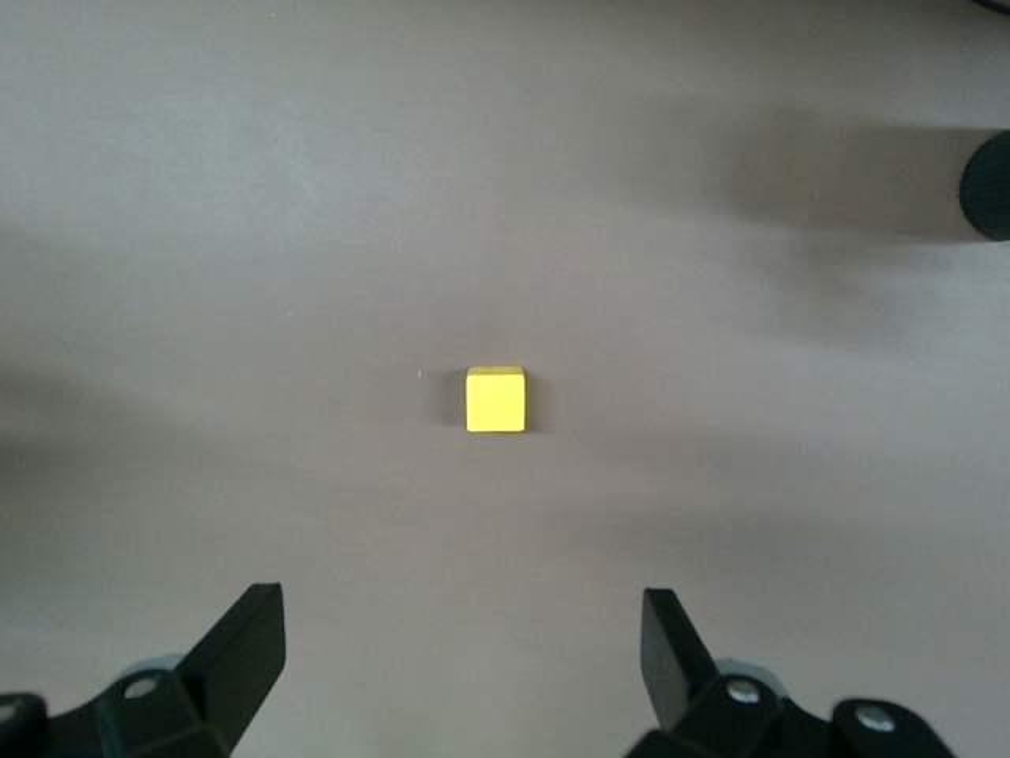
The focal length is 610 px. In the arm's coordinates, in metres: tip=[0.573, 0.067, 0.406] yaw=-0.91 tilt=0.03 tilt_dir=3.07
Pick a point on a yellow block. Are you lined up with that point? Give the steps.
Yellow block: pixel (496, 387)
Spot straight below the gripper: (500, 393)
Offset right in the image ≈ -0.004 m
Offset up in the image ≈ 0.004 m
Image right, in the arm's axes = (cos(yaw), sin(yaw)) = (cos(-0.91), sin(-0.91)) = (0.614, -0.790)
Image up, in the arm's axes = (-sin(yaw), cos(yaw)) = (0.790, 0.614)
Move = offset right × image right + offset up × image up = -0.004 × (0.614, -0.790) + 0.004 × (0.790, 0.614) = (0.001, 0.006) m
New position = tip + move = (0.573, 0.067) + (0.001, 0.006) = (0.574, 0.073) m
Length of the move = √(0.001² + 0.006²) = 0.006 m
Lined up (within 0.02 m)? 0.006 < 0.02, so yes
